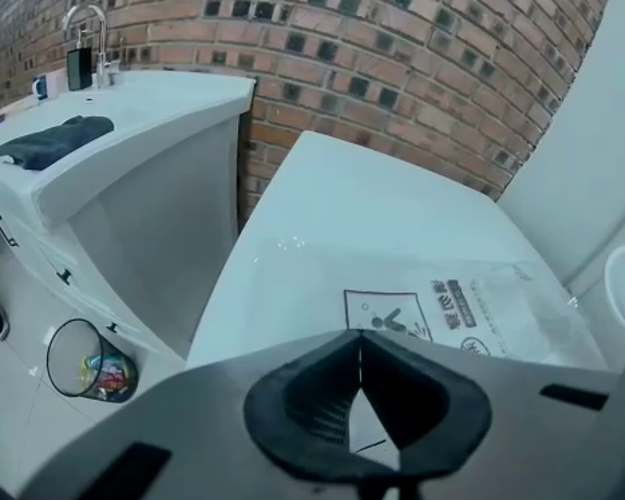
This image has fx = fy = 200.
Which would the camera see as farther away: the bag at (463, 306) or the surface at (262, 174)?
The surface at (262, 174).
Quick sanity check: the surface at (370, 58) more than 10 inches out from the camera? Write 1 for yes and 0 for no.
1
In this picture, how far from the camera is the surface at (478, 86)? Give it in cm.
30.4 centimetres.
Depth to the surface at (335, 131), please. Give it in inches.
18.8 inches.
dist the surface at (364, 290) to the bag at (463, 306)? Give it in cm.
10.7 centimetres.
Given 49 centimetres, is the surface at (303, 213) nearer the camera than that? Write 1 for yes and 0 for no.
1
